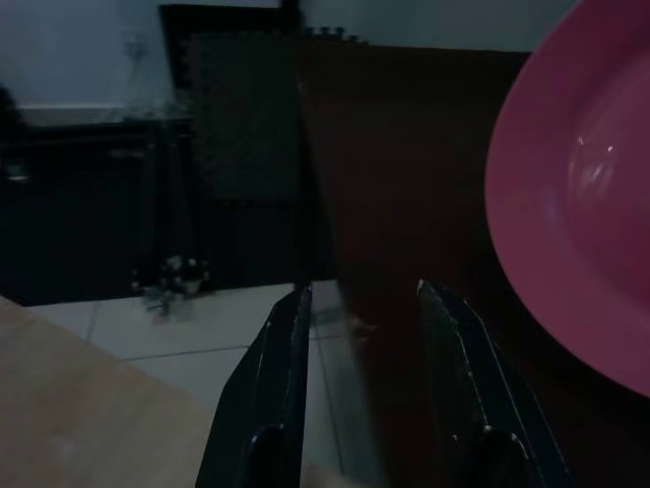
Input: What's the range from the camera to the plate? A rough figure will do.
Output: 21cm, roughly.
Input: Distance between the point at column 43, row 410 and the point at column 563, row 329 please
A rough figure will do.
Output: It comes to 27cm.
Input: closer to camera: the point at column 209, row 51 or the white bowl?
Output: The camera can't see the white bowl from here.
